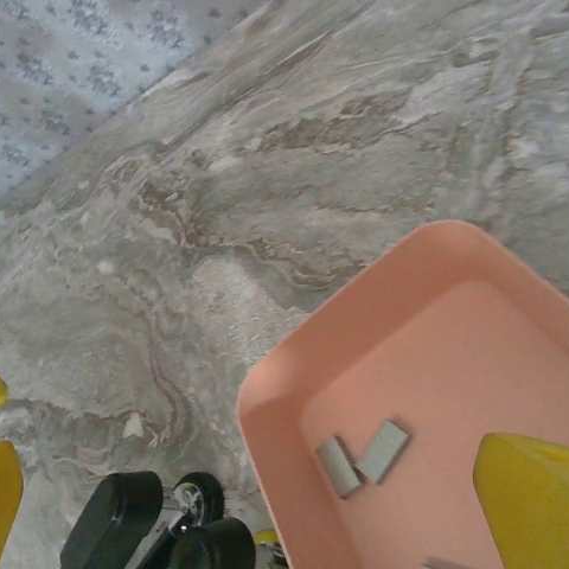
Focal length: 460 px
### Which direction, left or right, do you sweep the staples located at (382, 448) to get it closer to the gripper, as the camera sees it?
left

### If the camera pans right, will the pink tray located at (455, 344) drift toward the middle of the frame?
yes

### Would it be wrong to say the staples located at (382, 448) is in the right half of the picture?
no

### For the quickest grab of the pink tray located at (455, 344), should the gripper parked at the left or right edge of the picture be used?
right

